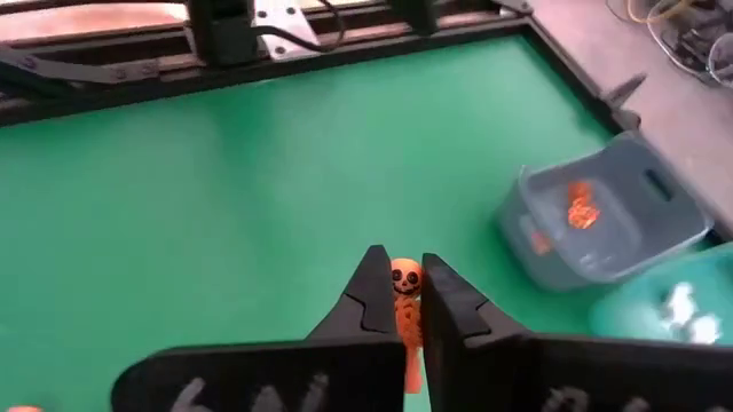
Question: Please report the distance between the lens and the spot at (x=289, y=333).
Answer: approx. 10 inches

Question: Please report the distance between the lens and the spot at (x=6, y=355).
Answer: approx. 9 inches

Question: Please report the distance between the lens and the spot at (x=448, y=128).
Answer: approx. 15 inches

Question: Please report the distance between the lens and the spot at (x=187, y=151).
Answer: approx. 12 inches

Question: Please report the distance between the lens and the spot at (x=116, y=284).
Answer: approx. 10 inches

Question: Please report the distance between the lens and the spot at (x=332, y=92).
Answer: approx. 14 inches

